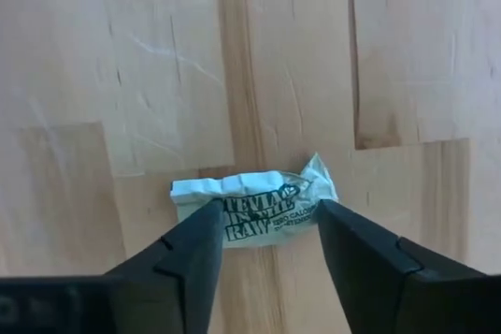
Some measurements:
The separation between the fingertips and the small green-and-white sweetener packet seen at <272, 197> measures 0.5 in.
